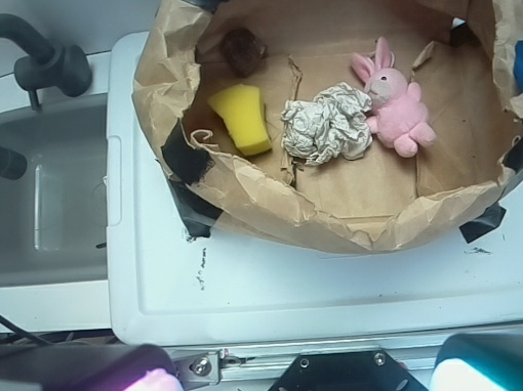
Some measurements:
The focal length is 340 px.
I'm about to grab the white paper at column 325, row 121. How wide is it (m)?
Something like 0.066m.
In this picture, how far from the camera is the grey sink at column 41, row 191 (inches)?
Depth: 12.9in.
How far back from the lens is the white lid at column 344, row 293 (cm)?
Roughly 27.8cm from the viewpoint.
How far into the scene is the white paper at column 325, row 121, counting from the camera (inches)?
Estimated at 9.9in.
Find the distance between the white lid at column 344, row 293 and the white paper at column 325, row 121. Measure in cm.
About 13.6cm apart.
